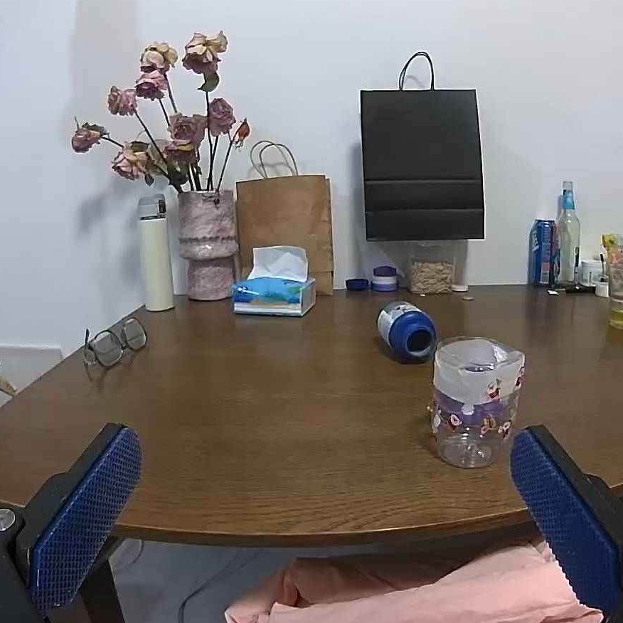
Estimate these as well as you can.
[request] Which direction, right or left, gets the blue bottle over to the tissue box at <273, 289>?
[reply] left
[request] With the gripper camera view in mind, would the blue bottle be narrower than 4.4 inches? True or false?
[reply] True.
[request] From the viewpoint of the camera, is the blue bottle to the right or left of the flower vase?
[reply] right
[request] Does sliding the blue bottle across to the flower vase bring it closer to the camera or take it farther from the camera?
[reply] farther
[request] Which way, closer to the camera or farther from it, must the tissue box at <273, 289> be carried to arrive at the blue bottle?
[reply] closer
